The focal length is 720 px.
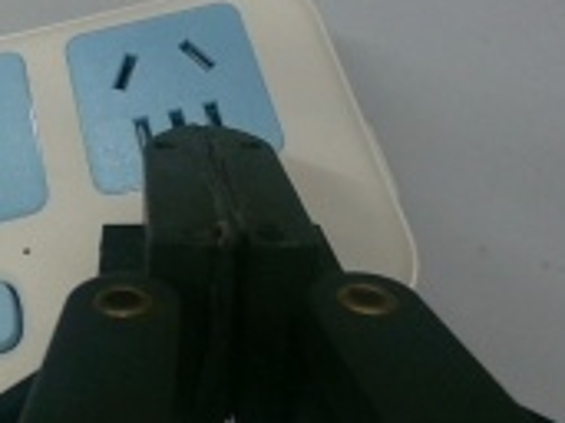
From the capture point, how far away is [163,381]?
0.062 meters

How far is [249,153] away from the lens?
93mm

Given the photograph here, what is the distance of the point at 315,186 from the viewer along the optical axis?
4.90 inches

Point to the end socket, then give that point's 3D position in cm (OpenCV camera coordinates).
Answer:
(166,97), at (-2.1, -2.0, 12.7)

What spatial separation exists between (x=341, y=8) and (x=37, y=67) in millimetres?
80

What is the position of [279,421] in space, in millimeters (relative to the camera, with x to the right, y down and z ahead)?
(-1, 22, 81)

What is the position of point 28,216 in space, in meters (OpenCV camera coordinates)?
(-0.043, 0.001, 0.117)

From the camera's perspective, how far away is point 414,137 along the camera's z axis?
0.164 metres

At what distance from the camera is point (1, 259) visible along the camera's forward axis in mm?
113

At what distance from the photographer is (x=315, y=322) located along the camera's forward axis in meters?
0.072

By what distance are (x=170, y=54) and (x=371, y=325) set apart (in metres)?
0.077

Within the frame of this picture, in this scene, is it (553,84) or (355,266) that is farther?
(553,84)

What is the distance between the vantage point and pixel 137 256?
0.083 metres

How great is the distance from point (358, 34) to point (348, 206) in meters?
0.064

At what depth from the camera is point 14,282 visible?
0.113 m

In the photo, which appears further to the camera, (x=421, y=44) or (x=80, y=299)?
(x=421, y=44)

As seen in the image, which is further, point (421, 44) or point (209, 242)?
point (421, 44)
